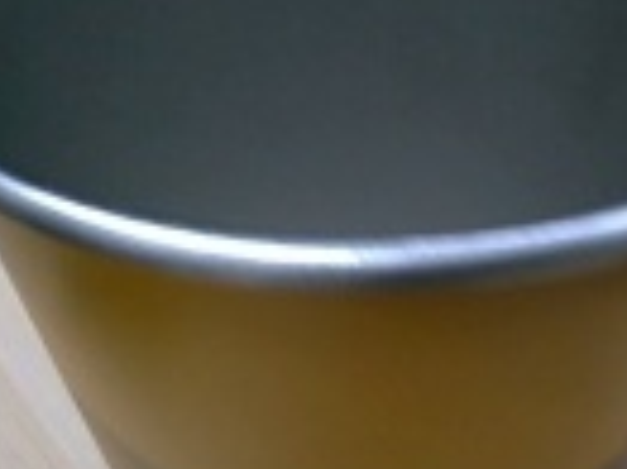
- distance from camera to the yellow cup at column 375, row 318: 0.066 meters
